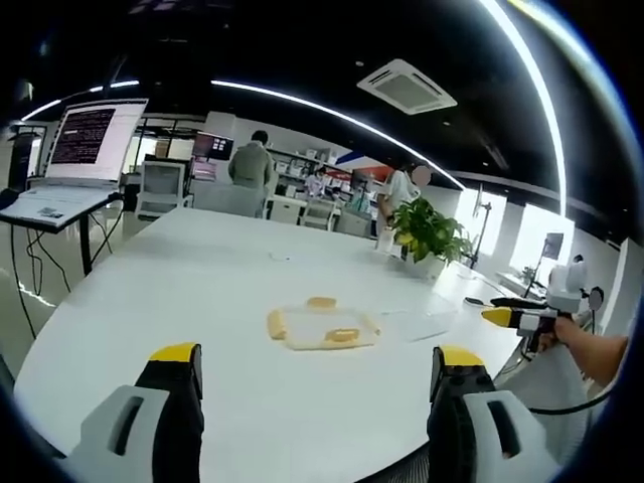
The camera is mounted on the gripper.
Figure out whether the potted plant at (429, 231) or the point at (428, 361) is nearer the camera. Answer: point at (428, 361)
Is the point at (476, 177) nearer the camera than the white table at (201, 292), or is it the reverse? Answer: white table at (201, 292)
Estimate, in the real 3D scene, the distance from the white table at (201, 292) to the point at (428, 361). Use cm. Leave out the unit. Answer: 43.8
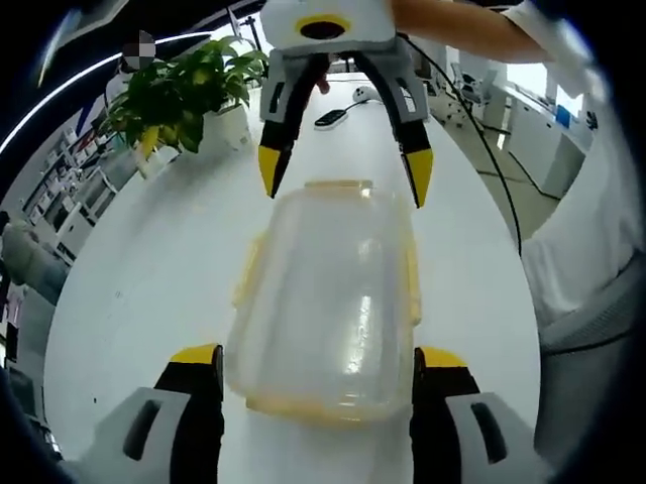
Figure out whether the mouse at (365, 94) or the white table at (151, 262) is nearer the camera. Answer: white table
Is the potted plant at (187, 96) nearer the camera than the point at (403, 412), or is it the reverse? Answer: point at (403, 412)
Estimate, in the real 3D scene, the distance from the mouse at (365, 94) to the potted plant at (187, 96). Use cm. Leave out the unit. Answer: 51.5
